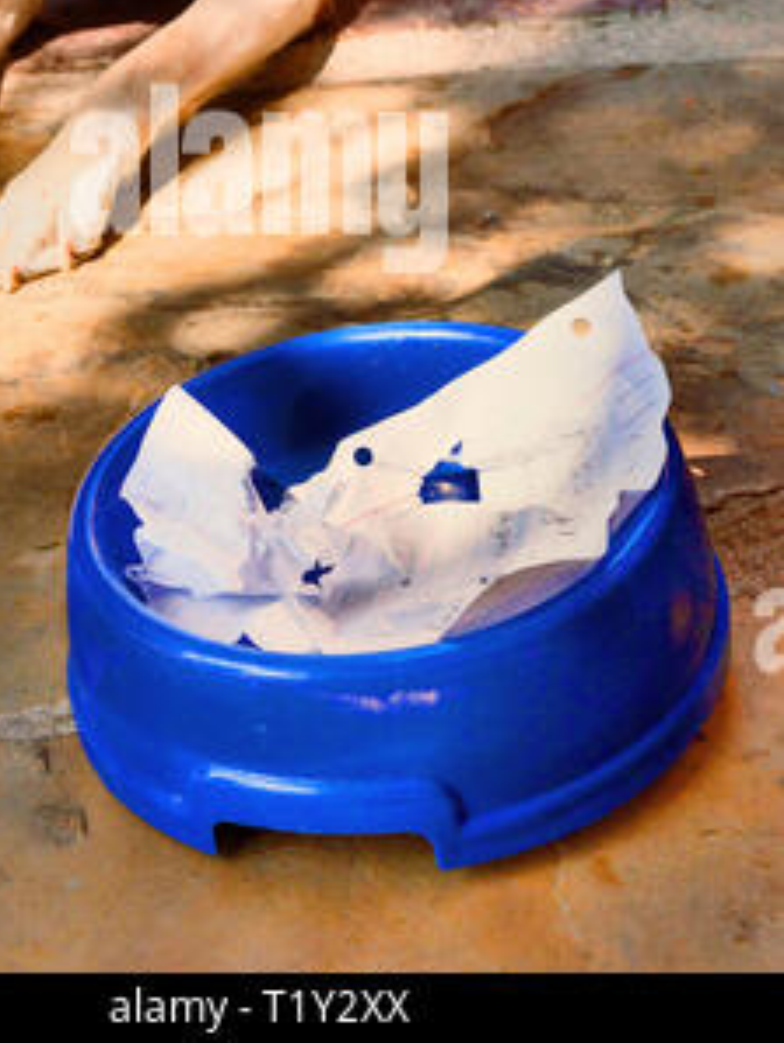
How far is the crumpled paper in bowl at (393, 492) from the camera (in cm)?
184.0
